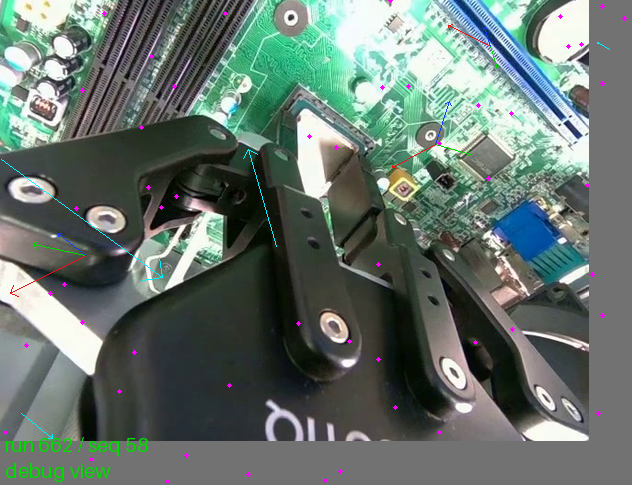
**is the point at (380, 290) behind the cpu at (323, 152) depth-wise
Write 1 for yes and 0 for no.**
0

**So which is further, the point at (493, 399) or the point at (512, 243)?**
point at (512, 243)

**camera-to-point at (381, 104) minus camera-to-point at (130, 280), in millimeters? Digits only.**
74

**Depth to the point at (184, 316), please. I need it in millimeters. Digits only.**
63

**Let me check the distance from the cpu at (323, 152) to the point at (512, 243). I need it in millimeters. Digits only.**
106

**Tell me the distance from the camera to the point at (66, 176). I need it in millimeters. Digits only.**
72

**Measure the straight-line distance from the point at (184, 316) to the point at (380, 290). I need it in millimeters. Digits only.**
53

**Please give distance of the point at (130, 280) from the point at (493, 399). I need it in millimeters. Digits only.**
96

